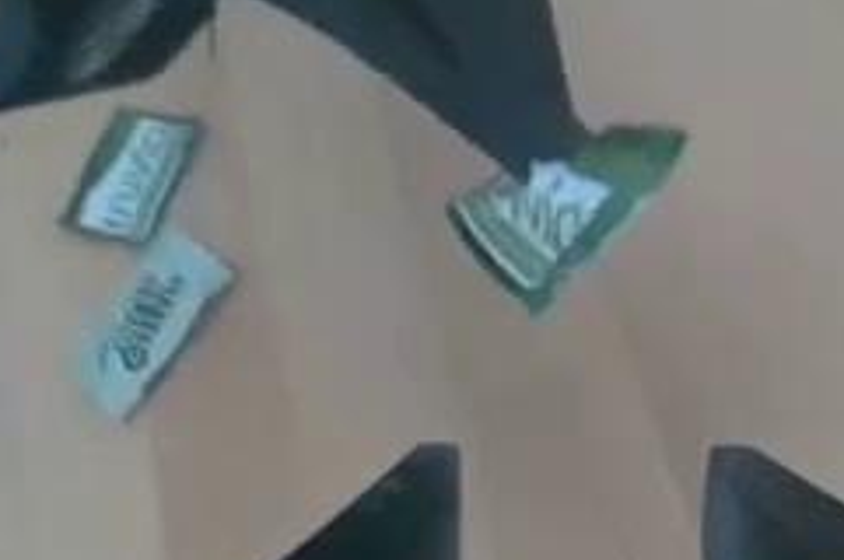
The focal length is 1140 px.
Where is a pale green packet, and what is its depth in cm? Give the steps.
Location: (141, 159)
Edges: (102, 236), (161, 117)
Apparent span = sqrt((161 - 102)^2 + (236 - 117)^2) = 133 px
Physical span ≈ 4.7 cm
Depth = focal length * physical span / apparent span = 1140 * 4.7 / 133 = 40.3 cm
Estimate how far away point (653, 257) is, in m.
0.316
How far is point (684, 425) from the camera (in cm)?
29.1
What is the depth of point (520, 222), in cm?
19.6
